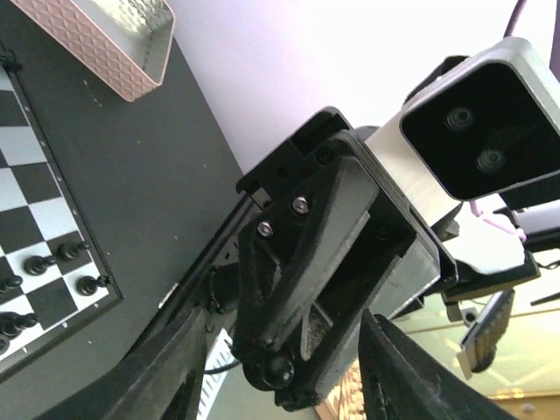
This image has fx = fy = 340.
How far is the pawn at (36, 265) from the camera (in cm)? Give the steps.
Real size ≈ 2.2 cm
Edge pixels: (24, 265), (52, 265)
Size in pixels = 52 - 24 = 28 px
Distance from the camera = focal length × real size / size in pixels = 340 × 2.2 / 28 = 26.7 cm
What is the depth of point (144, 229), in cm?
39.8
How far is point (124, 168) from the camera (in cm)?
39.7
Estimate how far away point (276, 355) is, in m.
0.097
